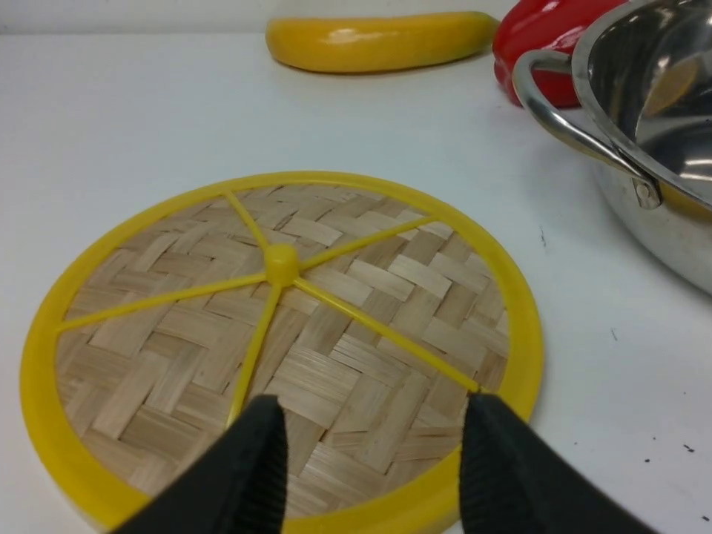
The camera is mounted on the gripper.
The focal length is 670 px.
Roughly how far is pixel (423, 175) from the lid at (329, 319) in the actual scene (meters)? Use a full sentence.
The direct distance between pixel (423, 175) and the lid at (329, 319) works out to 0.155 m.
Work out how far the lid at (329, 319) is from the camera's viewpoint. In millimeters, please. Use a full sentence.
The distance between the lens and the lid at (329, 319) is 272 mm.
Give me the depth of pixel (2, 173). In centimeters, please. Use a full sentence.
The range from the camera to pixel (2, 173) is 40.2 cm.
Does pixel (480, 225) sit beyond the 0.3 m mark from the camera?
yes
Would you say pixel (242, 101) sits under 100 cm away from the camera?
yes
